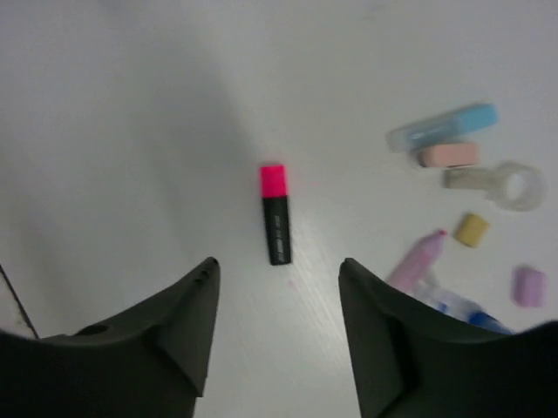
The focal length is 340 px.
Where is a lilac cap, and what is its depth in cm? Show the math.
Pixel: (529, 285)
Endpoints: (527, 306), (531, 268)
Size in pixels = sqrt((531 - 527)^2 + (306 - 268)^2) = 38 px
True size ≈ 4.2 cm
Depth = focal length * true size / size in pixels = 340 * 4.2 / 38 = 37.6 cm
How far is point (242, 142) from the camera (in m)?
0.360
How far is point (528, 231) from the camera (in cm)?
38.6
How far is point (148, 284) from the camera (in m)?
0.359
